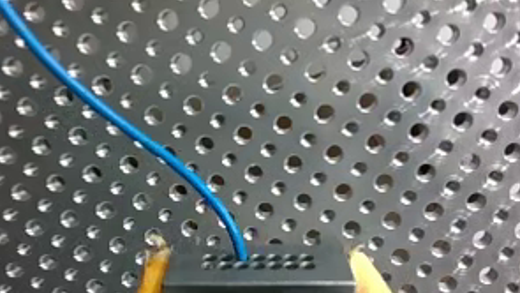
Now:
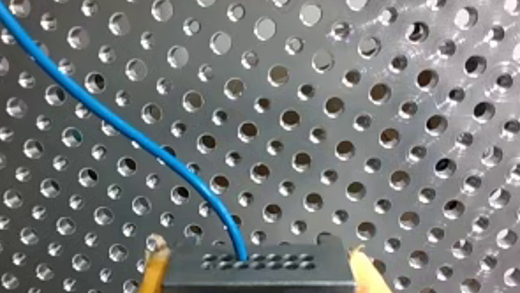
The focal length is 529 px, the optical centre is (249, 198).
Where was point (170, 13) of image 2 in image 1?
[175, 23]
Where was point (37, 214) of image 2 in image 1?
[43, 207]
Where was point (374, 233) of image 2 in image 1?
[359, 232]
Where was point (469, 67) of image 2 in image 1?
[451, 80]
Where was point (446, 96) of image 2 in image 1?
[428, 106]
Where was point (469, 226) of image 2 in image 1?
[448, 227]
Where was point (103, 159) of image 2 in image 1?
[107, 157]
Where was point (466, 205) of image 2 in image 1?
[445, 208]
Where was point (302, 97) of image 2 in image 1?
[295, 104]
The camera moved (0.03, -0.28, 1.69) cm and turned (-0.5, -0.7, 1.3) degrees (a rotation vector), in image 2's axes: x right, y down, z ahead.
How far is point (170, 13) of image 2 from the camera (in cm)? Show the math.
Same point in image 1: (175, 23)
Lens distortion: small
Without the rotation = (175, 23) rotated by (0.5, 0.7, -1.3) degrees = (177, 20)
Shift in x = 177 − 170 = 7 px, too small to triangulate
Depth by eye ≈ 23.0 cm
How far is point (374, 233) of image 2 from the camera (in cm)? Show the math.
Same point in image 1: (359, 232)
Lens distortion: small
Without the rotation = (359, 232) rotated by (0.5, 0.7, -1.3) degrees = (366, 225)
Shift in x = 366 − 374 = -8 px, too small to triangulate
Depth by eye ≈ 25.1 cm
